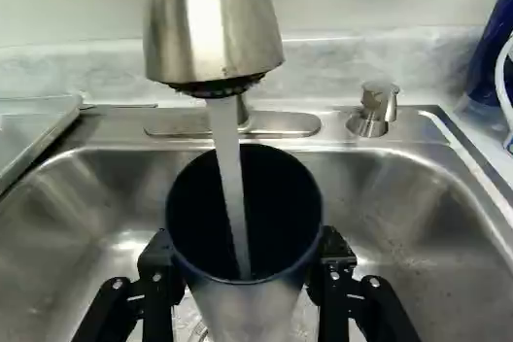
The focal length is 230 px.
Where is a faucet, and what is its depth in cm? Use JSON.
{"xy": [213, 17], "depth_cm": 7.3}
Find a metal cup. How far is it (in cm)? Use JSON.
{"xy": [247, 314], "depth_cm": 10.9}
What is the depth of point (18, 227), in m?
0.28
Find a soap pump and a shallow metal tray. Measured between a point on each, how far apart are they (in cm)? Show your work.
Soap pump: at (375, 110), depth ≈ 28.9 cm
Shallow metal tray: at (7, 143), depth ≈ 35.4 cm
Difference across the image ≈ 53.5 cm
Depth difference = 35.4 - 28.9 = 6.5 cm
Straight-line distance = sqrt(difference across the image^2 + depth difference^2) = sqrt(53.5^2 + 6.5^2) = 53.9 cm
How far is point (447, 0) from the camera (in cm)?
30.0
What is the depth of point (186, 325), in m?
0.36
